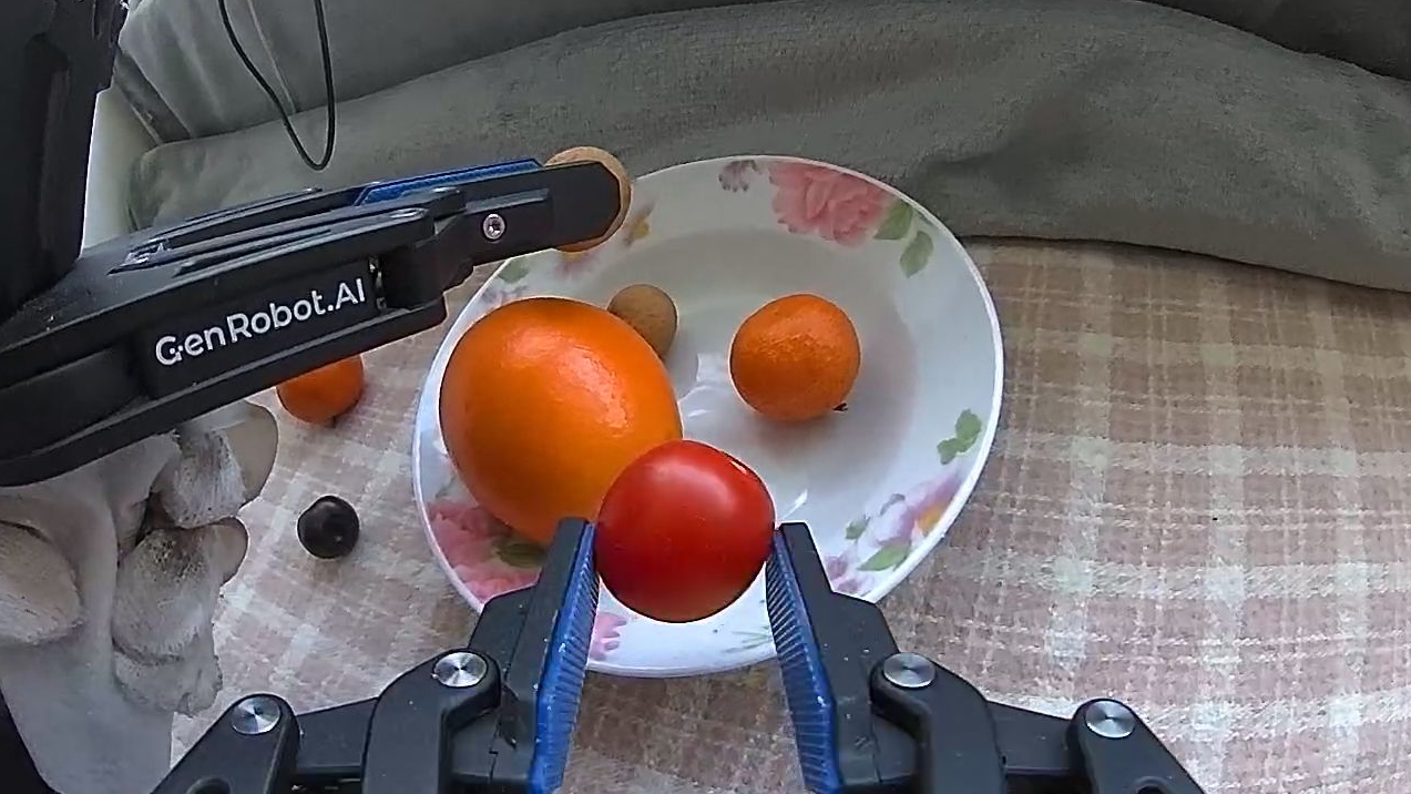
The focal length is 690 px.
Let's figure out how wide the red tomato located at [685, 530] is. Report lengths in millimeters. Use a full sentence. The estimated width of the red tomato located at [685, 530] is 29mm.
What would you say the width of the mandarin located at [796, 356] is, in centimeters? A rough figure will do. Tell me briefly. The estimated width of the mandarin located at [796, 356] is 4cm.
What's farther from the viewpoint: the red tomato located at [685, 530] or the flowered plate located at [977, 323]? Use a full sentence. Seen from the camera, of the red tomato located at [685, 530] and the flowered plate located at [977, 323] the further one is the flowered plate.
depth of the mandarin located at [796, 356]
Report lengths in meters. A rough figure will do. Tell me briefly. The depth of the mandarin located at [796, 356] is 0.18m.
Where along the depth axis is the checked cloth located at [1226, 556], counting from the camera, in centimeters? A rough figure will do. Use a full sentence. The camera is separated from the checked cloth located at [1226, 556] by 14cm.
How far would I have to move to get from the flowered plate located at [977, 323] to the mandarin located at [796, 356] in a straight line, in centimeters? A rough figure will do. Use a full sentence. Going straight from the flowered plate located at [977, 323] to the mandarin located at [796, 356] covers 5cm.
